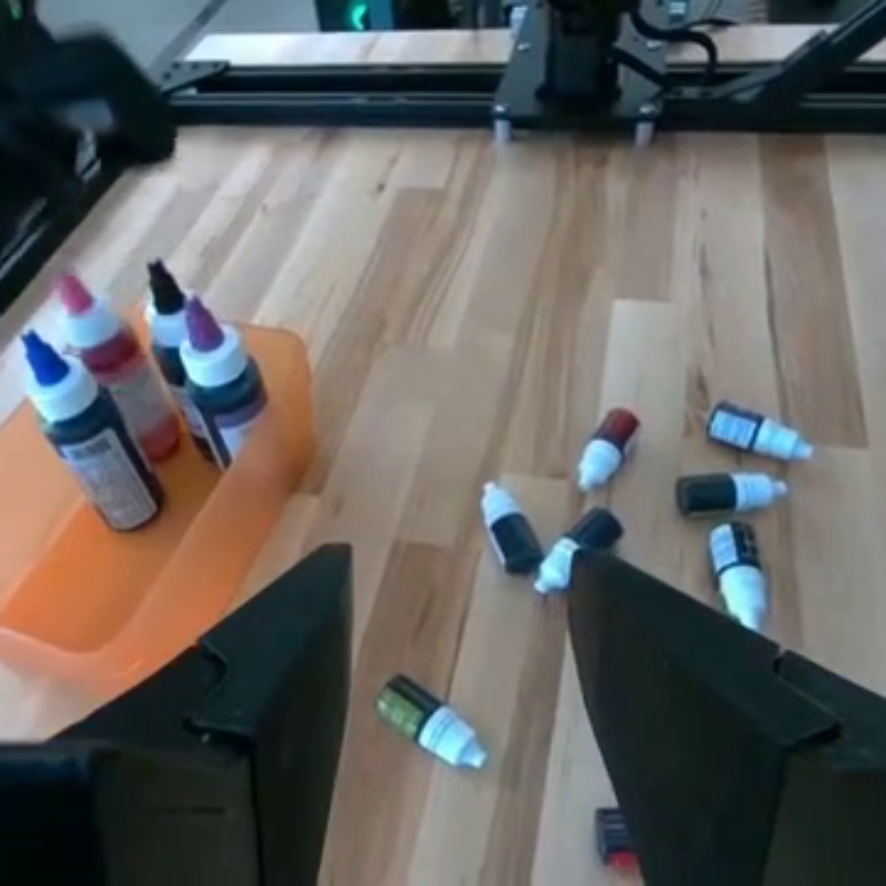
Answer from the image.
closest to fingertips? the fallen bottles / the orange tray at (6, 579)
fallen bottles
